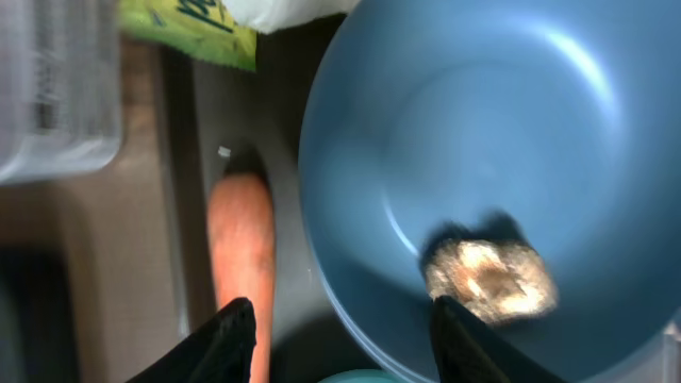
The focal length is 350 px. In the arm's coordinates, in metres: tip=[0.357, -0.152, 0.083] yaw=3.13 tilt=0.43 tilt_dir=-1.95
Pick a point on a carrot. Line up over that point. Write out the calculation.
Carrot: at (239, 205)
Going straight down, the gripper lands at: (324, 275)
Gap right in the picture: about -0.033 m
Gap up in the picture: about 0.025 m
Picture right, in the arm's axes = (cos(yaw), sin(yaw)) = (cos(3.13), sin(3.13)) = (-1.000, 0.012)
Picture up, in the arm's axes = (-sin(yaw), cos(yaw)) = (-0.012, -1.000)
Move = gap right * picture right + gap up * picture up = -0.033 * (-1.000, 0.012) + 0.025 * (-0.012, -1.000) = (0.033, -0.025) m
New position = tip + move = (0.357, -0.152) + (0.033, -0.025) = (0.390, -0.177) m
Distance to move = sqrt(0.033^2 + (-0.025)^2) = 0.041 m
Lined up already (within 0.02 m)? 0.041 >= 0.02, so no
